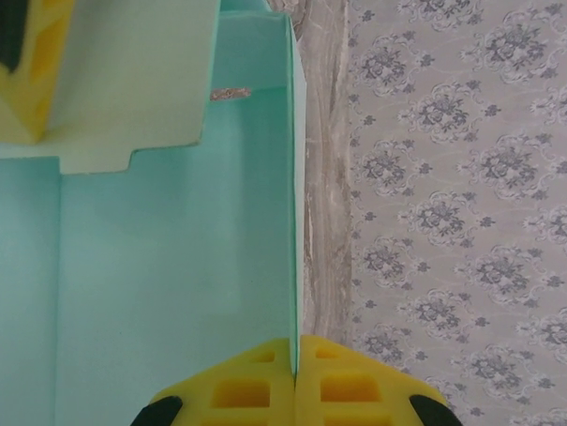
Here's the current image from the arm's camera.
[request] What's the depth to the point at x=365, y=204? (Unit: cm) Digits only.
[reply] 45.2
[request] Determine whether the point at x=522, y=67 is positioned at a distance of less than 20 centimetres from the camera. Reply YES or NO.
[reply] NO
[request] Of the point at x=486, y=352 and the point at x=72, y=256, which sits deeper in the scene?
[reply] point at x=486, y=352
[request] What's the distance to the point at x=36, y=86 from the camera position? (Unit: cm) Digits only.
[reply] 6.5
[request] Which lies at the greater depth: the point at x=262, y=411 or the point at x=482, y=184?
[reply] point at x=482, y=184
